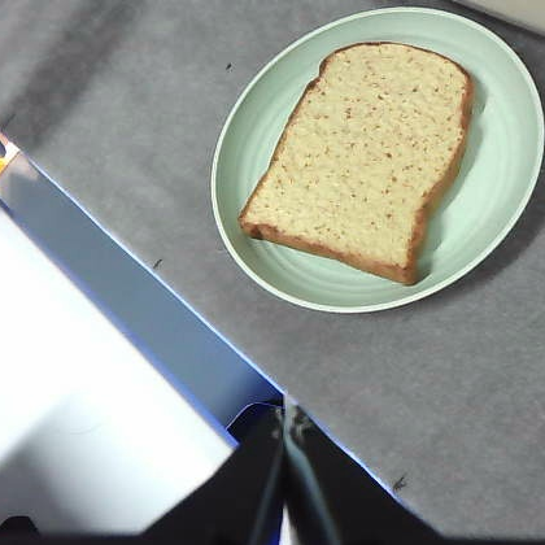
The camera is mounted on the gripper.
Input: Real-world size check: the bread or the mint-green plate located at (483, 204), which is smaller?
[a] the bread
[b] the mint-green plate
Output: [a] the bread
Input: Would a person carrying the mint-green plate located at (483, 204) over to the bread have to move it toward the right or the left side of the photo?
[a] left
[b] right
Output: [a] left
